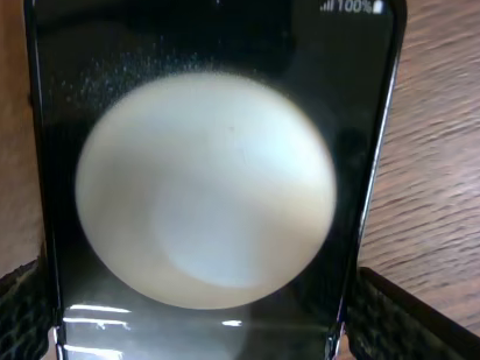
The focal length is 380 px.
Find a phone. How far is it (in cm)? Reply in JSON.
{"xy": [138, 20], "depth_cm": 7.2}
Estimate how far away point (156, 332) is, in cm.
9.3
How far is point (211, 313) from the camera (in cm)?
9.1
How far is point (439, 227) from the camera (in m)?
0.091
